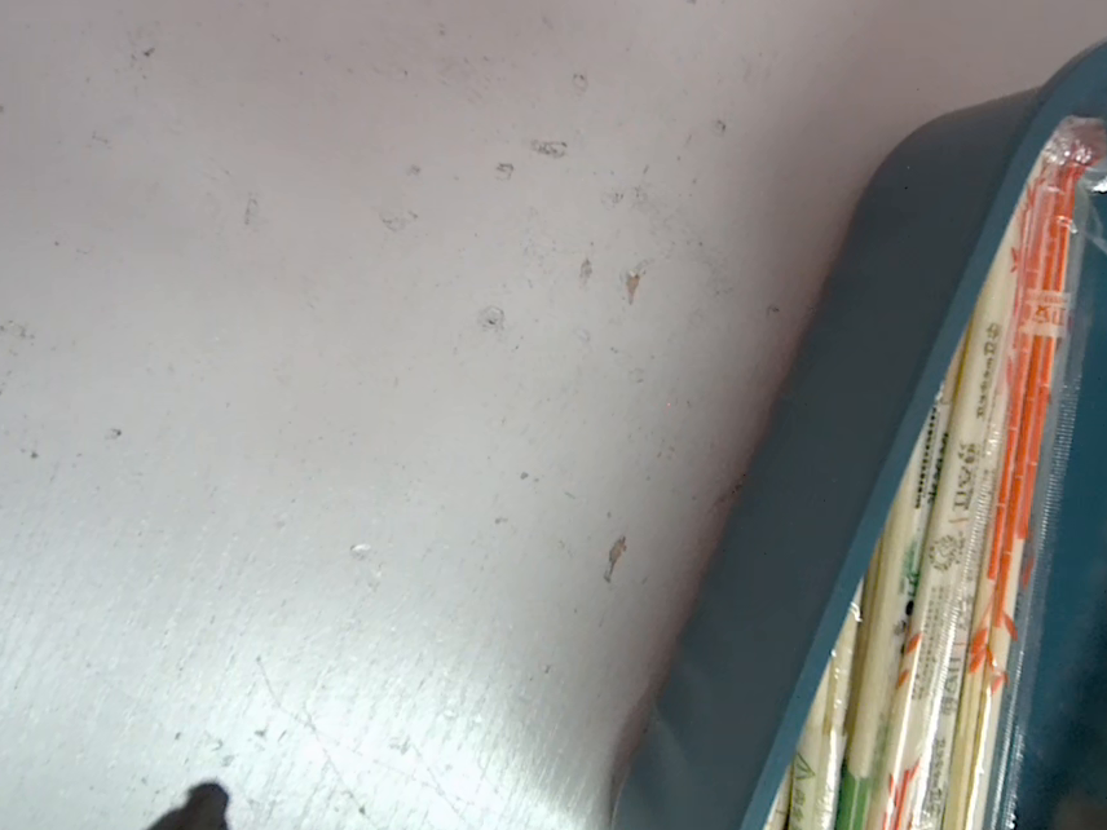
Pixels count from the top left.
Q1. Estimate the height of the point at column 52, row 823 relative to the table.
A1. 0.0 cm

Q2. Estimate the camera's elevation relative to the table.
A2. 18.9 cm

